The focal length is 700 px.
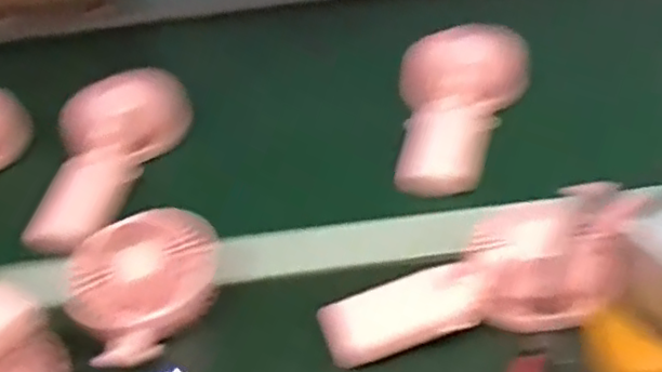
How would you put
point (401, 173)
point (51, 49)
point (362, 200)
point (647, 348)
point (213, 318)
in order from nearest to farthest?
point (647, 348) → point (213, 318) → point (401, 173) → point (362, 200) → point (51, 49)

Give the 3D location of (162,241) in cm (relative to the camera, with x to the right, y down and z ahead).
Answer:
(-11.6, 3.8, 48.4)

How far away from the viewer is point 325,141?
71.4 cm

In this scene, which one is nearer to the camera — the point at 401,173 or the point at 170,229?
the point at 170,229

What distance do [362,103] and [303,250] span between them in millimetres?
279

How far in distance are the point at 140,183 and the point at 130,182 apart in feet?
0.042

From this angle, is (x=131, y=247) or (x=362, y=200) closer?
(x=131, y=247)

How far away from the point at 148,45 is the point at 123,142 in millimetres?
261

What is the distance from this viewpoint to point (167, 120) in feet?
2.061

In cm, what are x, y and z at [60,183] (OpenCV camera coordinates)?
(-22.4, -0.2, 58.3)

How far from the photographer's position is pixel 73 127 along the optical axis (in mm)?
603

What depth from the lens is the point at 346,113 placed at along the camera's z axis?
2.417ft

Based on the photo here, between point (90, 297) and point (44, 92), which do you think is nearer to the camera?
point (90, 297)

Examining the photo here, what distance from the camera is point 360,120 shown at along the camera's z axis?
0.745m

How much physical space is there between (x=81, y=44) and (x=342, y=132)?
35.1cm

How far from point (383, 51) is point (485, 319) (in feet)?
1.512

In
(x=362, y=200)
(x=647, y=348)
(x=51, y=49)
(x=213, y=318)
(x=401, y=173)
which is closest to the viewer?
(x=647, y=348)

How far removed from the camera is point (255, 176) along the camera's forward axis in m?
0.663

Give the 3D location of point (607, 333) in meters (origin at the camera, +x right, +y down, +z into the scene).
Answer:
(0.172, 0.092, 0.437)

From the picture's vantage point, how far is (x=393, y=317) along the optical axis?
1.487ft

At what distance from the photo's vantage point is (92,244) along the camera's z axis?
1.600 ft

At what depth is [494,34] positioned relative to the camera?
625 millimetres
